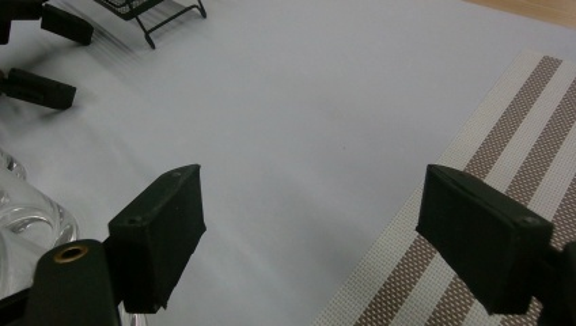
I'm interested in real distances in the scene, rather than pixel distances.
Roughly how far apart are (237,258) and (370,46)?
195mm

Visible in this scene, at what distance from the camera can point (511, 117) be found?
186mm

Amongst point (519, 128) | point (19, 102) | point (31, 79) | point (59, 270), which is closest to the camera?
point (59, 270)

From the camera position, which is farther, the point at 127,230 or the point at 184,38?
the point at 184,38

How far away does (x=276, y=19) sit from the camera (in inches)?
11.17

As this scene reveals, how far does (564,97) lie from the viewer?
0.620 ft

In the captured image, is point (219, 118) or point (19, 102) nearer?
point (219, 118)

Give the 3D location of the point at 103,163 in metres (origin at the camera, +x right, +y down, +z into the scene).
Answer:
(-0.131, 0.001, 0.209)

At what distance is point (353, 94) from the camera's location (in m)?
0.215

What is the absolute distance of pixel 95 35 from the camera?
314mm

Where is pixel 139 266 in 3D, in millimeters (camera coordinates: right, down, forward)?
(-32, 23, 64)

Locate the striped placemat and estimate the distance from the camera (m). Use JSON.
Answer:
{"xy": [516, 136], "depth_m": 0.177}

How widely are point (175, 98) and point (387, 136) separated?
166 millimetres

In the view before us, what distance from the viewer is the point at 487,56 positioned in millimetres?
219

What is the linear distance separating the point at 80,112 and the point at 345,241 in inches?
9.35

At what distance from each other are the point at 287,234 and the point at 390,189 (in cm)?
6.4

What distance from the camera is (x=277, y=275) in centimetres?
15.1

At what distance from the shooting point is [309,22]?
27.4cm
